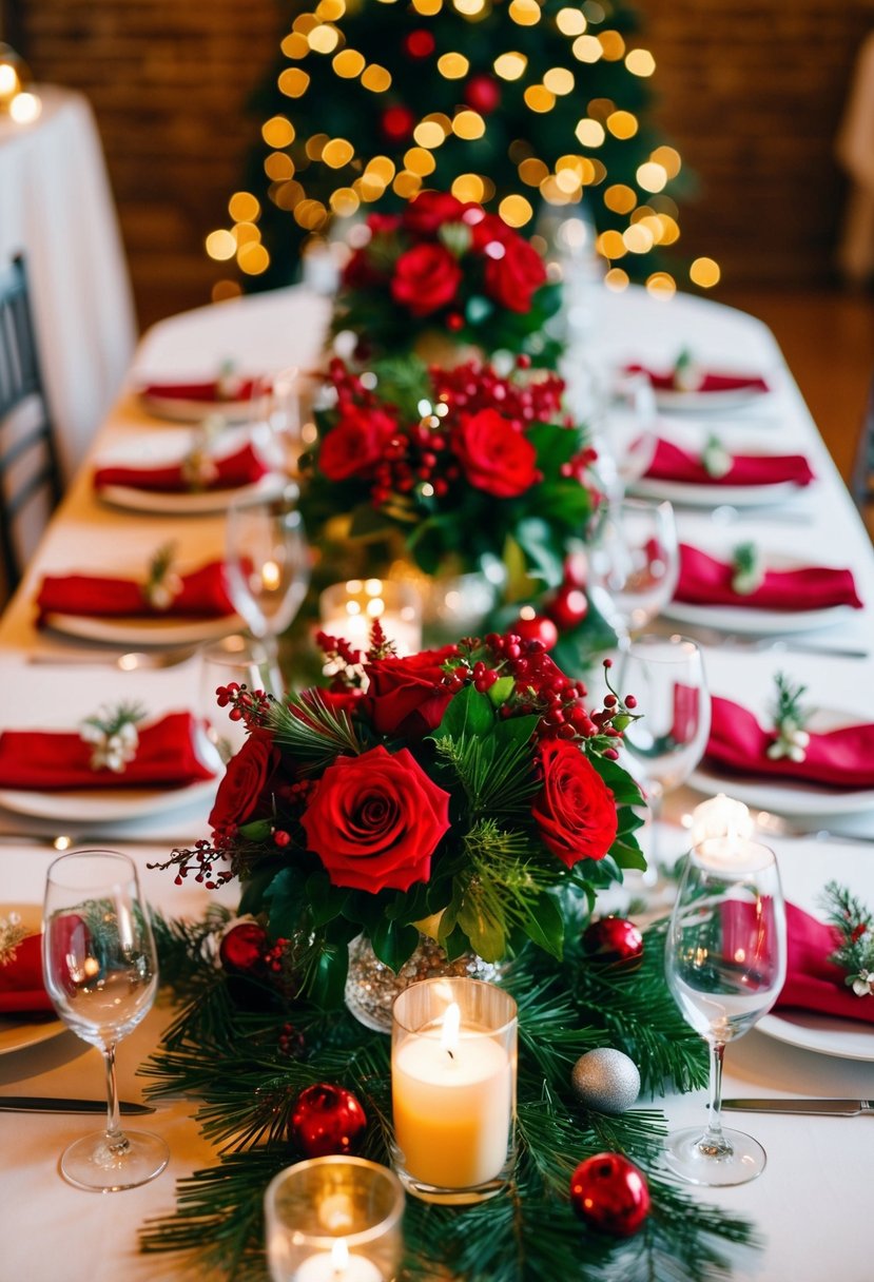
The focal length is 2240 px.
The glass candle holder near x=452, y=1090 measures 0.08 m across.
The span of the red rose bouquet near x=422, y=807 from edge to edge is 0.30 m.
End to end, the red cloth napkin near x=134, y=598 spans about 0.20 m.
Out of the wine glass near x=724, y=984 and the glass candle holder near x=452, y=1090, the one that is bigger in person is the wine glass.
